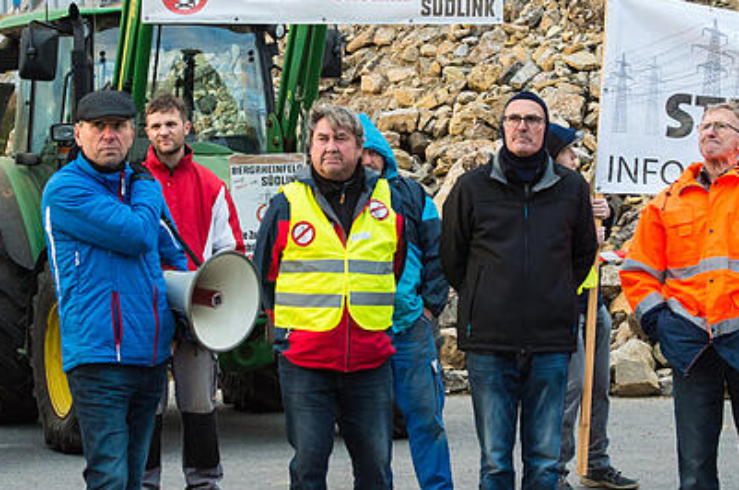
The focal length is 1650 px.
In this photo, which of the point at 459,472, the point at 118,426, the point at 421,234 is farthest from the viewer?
the point at 459,472

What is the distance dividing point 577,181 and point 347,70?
1625 cm

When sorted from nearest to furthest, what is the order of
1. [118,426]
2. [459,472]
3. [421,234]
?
[118,426] < [421,234] < [459,472]

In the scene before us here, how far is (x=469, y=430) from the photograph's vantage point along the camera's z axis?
11530 mm

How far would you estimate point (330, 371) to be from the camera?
22.3 ft

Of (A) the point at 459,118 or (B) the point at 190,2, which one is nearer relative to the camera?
(B) the point at 190,2

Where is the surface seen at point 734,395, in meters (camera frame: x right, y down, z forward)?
(1.54, 0.63, 7.01)

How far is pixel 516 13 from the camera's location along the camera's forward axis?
2258 cm

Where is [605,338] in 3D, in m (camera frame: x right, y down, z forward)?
(1.38, 0.54, 9.67)

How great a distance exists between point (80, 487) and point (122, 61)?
9.47 ft

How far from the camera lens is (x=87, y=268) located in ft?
19.8

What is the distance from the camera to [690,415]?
23.0 ft

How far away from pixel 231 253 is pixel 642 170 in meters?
4.14

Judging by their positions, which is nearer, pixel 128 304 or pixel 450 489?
pixel 128 304

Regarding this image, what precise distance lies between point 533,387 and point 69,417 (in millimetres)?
4291

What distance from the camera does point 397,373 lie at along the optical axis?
8365 millimetres

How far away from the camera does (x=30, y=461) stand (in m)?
10.3

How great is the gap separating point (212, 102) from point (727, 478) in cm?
413

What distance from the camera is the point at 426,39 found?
2241cm

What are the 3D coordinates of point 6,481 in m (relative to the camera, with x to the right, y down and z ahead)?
(-2.09, 1.36, 9.56)

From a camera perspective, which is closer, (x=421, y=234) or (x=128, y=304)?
(x=128, y=304)

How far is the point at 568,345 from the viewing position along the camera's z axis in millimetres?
6793

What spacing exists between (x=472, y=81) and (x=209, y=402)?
1230 centimetres
